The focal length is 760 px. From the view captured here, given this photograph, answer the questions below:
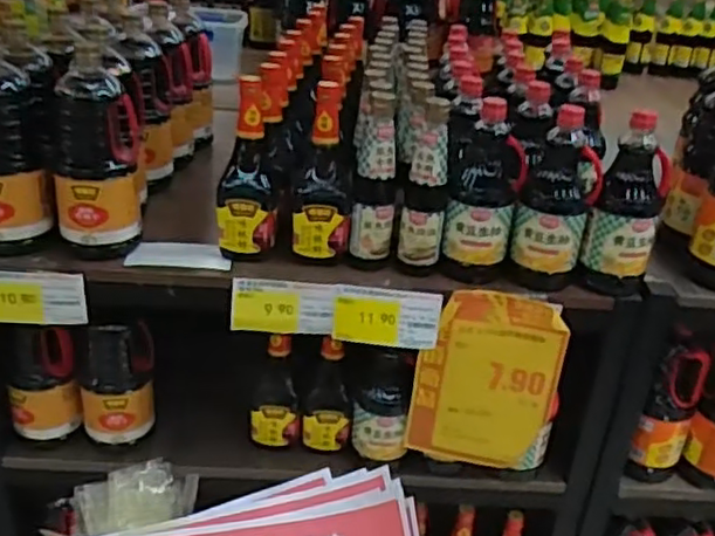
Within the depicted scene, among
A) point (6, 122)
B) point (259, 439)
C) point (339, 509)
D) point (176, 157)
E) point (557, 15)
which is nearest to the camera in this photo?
point (339, 509)

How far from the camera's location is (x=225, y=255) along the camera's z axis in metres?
1.143

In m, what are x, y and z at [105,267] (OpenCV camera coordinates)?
(-0.355, -0.001, 1.070)

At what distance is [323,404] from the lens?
125.1cm

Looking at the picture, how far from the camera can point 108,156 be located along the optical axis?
1.036 metres

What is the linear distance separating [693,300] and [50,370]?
99.6 cm

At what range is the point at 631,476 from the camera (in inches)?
51.51

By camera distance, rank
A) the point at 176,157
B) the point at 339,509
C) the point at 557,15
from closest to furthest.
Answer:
the point at 339,509 → the point at 176,157 → the point at 557,15

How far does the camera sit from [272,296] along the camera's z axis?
42.94 inches

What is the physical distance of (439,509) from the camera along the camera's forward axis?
1.346 meters

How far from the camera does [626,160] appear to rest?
1070 mm

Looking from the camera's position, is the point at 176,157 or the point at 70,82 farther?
the point at 176,157

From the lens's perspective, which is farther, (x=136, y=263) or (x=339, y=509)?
(x=136, y=263)

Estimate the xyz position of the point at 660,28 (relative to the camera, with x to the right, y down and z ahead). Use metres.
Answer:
(1.025, -0.809, 2.566)

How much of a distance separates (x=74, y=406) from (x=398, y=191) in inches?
24.70

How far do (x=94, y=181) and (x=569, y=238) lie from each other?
26.20 inches

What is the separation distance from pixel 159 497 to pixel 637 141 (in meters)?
0.926

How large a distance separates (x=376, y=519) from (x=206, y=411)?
0.984 meters

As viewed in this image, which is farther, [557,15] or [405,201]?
[557,15]

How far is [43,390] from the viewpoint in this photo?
46.92 inches

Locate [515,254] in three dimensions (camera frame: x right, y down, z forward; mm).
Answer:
(233, -20, 1119)

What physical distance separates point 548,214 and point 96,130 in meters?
0.628

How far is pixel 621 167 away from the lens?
1072 millimetres
